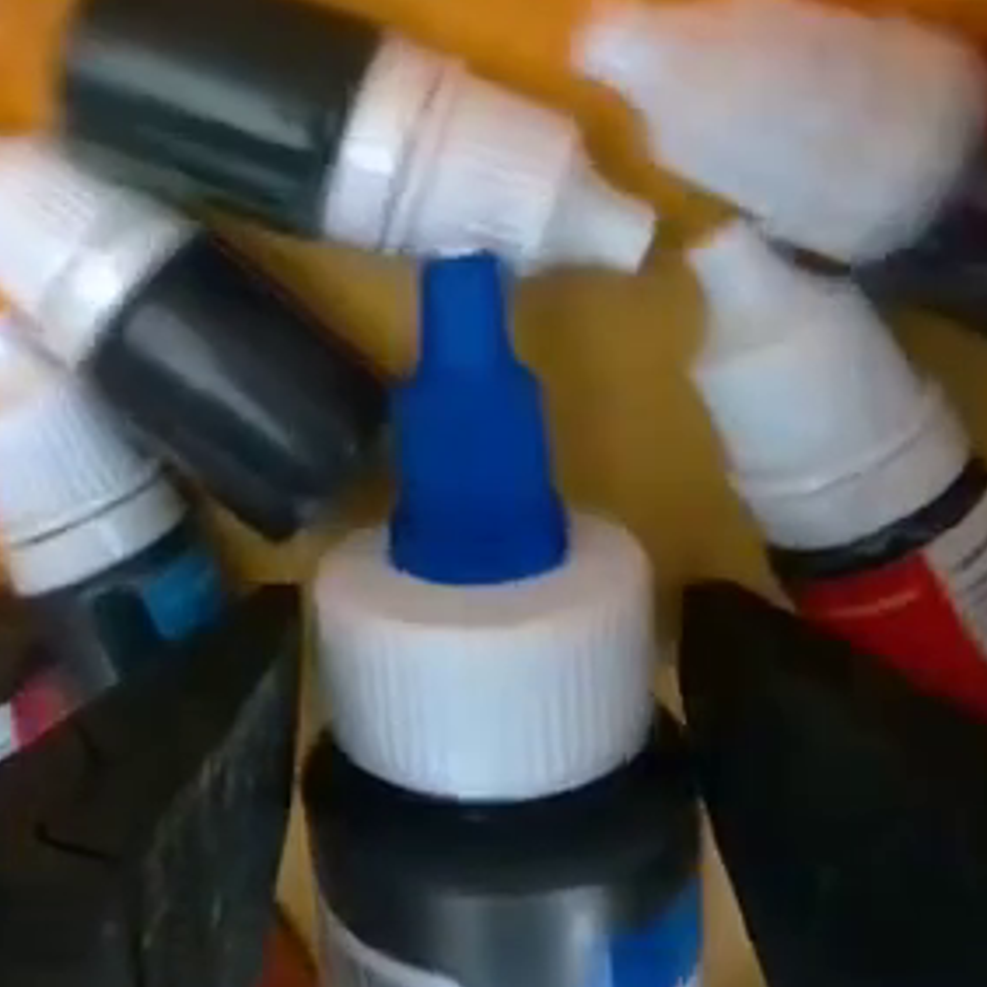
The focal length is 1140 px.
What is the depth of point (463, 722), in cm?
8.1
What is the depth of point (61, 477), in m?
0.100
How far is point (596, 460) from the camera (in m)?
0.103
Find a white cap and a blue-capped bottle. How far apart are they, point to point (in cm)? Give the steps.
White cap: at (810, 103), depth ≈ 8.0 cm
Blue-capped bottle: at (498, 792), depth ≈ 8.3 cm
Offset across the image ≈ 5.4 cm
Depth offset = 8.3 − 8.0 = 0.3 cm
Straight-line distance = √(offset across the image² + depth offset²) = √(5.4² + 0.3²) = 5.4 cm
